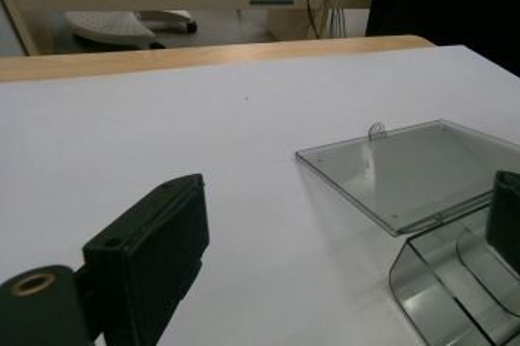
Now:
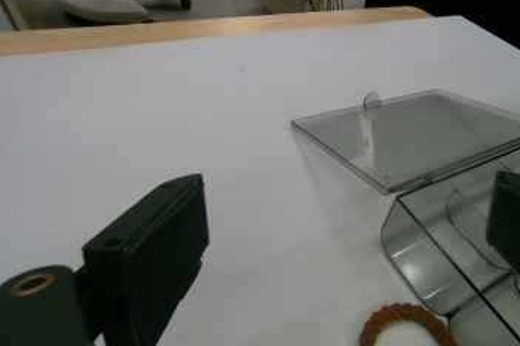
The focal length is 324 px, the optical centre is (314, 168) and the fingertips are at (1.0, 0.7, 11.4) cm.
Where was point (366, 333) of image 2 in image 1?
out of view
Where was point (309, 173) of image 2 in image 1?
[313, 207]
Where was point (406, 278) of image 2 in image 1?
[416, 326]
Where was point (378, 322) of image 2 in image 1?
out of view
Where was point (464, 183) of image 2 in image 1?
[475, 221]
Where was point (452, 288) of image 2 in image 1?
[465, 339]
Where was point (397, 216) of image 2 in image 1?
[406, 258]
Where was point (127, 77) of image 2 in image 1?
[129, 105]
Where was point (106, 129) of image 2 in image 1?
[106, 159]
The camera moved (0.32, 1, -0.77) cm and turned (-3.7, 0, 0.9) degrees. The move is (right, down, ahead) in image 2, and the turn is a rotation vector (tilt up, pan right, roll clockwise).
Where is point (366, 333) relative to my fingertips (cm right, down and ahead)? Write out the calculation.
In image 1: out of view, so can't triangulate
Estimated depth ≈ 16.3 cm
Right of the camera = (x − centre x) × depth / focal length = (366 − 314) × 16.3 / 324 = 2.6 cm
Down from the camera = (y − centre y) × depth / focal length = (333 − 168) × 16.3 / 324 = 8.3 cm
From the fingertips = (right, down, depth) − fingertips = (2.6, 8.3, 16.3) − (1.0, 0.7, 11.4) = (1.6, 7.6, 4.9) cm
Would closing now pinch that exact spot? no
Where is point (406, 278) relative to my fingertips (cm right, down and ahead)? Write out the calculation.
In image 1: (416, 326)
Lens distortion: small
Without the rotation = (416, 326) rotated by (3.7, 0, -0.9) degrees = (415, 299)
Shift in y = 299 − 278 = 21 px
Pixels from centre = 299 − 168 = 131 px
Depth = (focal length × move down − pixels from centre × move ahead) / shift = (324 × 1 − 131 × (-0.77)) / 21 = (324 − (-100.87)) / 21 = 424.87 / 21 = 20.2 cm
Right of the camera = (x − centre x) × depth / focal length = (406 − 314) × 20.2 / 324 = 5.7 cm
Down from the camera = (y − centre y) × depth / focal length = (278 − 168) × 20.2 / 324 = 6.9 cm
From the fingertips = (right, down, depth) − fingertips = (5.7, 6.9, 20.2) − (1.0, 0.7, 11.4) = (4.7, 6.2, 8.8) cm
Would closing now pinch that exact spot? no
